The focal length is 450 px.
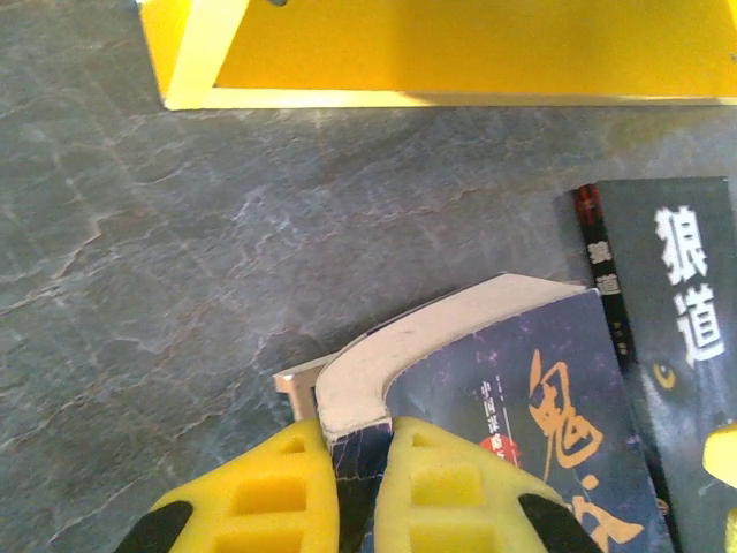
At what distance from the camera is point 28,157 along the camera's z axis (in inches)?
4.80

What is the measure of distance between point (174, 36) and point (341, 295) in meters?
0.09

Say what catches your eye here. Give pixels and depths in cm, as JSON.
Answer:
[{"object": "wolf-face book", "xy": [679, 300], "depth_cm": 25.9}]

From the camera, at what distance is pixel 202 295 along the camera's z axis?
139 millimetres

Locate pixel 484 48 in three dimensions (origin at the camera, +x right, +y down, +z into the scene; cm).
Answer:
(5.7, -10.8, 21.3)

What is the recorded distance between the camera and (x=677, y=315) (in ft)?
0.84

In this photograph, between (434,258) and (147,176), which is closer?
(147,176)

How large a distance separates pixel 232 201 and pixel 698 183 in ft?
0.97

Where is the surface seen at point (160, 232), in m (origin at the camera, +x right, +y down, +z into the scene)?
(-0.061, -0.014, 0.136)

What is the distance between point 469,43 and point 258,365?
0.563 ft

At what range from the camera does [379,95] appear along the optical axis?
0.18 m

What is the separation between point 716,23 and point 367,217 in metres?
0.40

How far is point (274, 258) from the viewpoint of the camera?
153 millimetres

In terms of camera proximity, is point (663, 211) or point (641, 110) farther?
point (641, 110)

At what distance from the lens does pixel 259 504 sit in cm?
7.2

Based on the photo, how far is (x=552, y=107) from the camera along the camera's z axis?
25.4 centimetres

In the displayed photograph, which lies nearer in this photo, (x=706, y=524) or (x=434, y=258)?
(x=434, y=258)

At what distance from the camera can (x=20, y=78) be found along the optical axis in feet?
0.41
